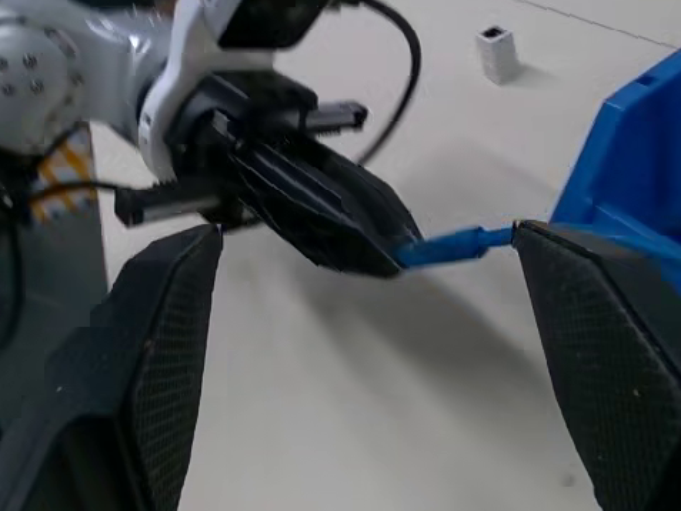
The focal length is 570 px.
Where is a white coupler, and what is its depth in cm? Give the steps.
Location: (497, 54)
Endpoints: (488, 26), (507, 83)
Apparent span = √((507 − 488)² + (83 − 26)²) = 60 px
Real span ≈ 4.1 cm
Distance = focal length × real span / apparent span = 570 × 4.1 / 60 = 39.0 cm
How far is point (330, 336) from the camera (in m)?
0.287
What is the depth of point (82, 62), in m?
0.254
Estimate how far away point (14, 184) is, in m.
0.285
